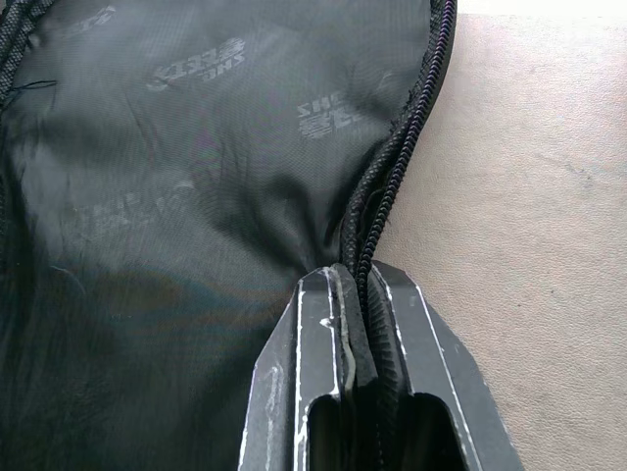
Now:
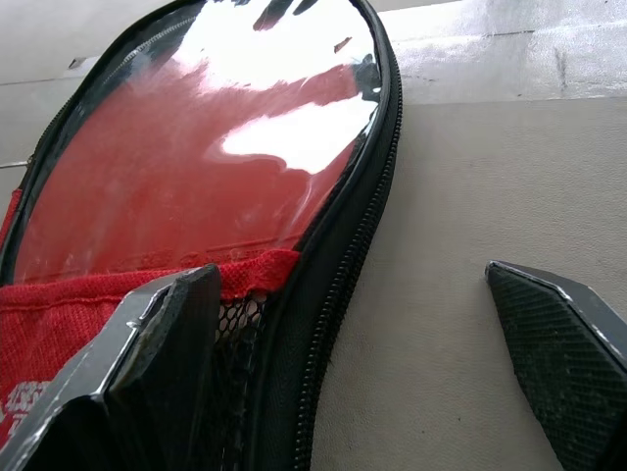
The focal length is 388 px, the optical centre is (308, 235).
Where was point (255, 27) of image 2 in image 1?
out of view
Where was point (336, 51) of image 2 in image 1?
out of view
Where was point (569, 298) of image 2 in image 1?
on the gripper
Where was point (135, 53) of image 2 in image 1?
out of view
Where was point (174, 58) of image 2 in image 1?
out of view
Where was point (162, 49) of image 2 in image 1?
out of view
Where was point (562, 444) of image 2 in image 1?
on the gripper
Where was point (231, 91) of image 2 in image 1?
out of view
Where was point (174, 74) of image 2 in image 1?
out of view
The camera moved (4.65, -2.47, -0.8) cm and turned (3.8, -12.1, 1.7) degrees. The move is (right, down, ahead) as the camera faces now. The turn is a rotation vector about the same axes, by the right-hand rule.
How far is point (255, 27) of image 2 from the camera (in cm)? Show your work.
Match in image 1: out of view, so can't triangulate
Estimated depth ≈ 16.1 cm
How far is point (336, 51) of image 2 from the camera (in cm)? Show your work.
Match in image 1: out of view, so can't triangulate
Estimated depth ≈ 12.9 cm
